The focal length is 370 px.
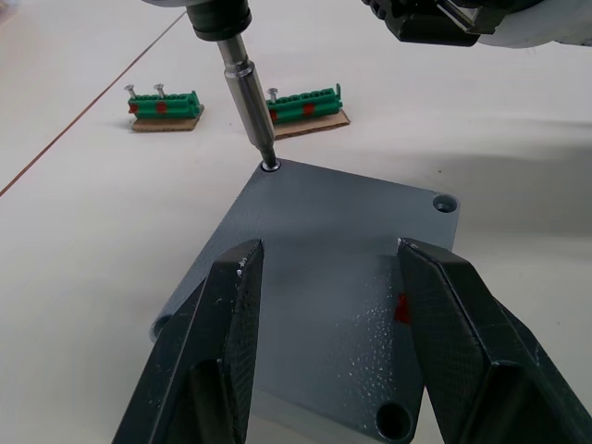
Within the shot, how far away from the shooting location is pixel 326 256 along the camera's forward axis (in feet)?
0.343

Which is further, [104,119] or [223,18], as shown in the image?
[104,119]

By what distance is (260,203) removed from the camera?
0.400 feet

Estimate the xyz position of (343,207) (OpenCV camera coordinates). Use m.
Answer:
(0.015, -0.004, 0.117)

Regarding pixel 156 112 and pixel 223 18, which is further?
pixel 156 112

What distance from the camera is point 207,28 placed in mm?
87

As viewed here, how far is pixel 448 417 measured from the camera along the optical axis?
0.222 ft

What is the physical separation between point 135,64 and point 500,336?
34.3cm

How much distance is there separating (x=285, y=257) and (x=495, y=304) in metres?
0.056

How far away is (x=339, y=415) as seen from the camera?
0.260 ft

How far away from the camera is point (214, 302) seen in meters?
0.066

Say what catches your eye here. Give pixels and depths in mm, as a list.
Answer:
- grey lid [333,268]: 103 mm

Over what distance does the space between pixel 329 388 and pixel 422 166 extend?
0.145 meters

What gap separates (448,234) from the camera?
0.108m

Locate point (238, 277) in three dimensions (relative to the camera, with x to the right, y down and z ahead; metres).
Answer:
(-0.012, 0.011, 0.072)

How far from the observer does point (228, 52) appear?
3.73 inches

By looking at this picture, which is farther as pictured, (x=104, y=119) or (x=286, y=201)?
(x=104, y=119)

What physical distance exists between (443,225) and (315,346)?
0.173ft
